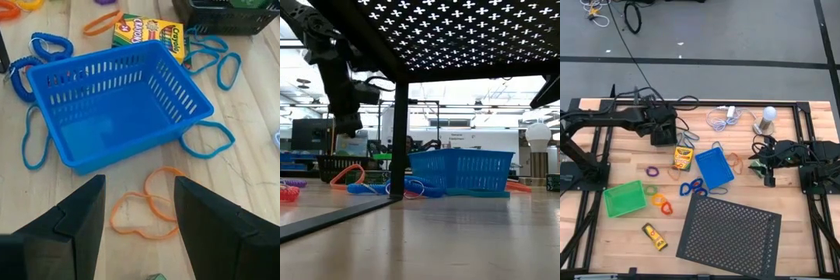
How far is the blue tray near [116, 101] laterally from where the fingertips are? Report lengths in centimetres. Reply in plain English. For the blue tray near [116, 101]: 1.6 cm to the left.
Robot self-check: advance 9 cm in gripper direction; still short of the blue tray near [116, 101]? Return a boolean. true
